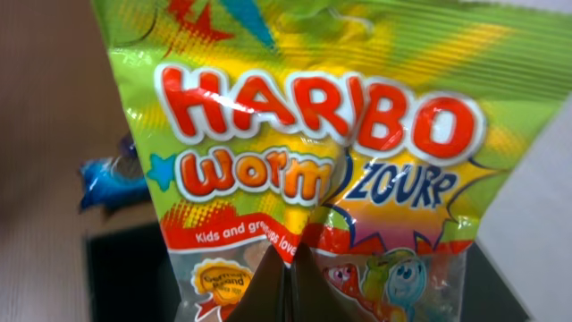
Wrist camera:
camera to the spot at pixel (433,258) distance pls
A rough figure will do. 10 centimeters.
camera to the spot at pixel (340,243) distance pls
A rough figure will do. 9 centimeters.
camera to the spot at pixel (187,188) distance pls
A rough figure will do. 9 centimeters.
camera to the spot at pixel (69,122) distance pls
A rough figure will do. 34 centimeters.
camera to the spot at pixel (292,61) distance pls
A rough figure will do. 8 centimeters.
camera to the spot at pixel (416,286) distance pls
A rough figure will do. 10 centimeters.
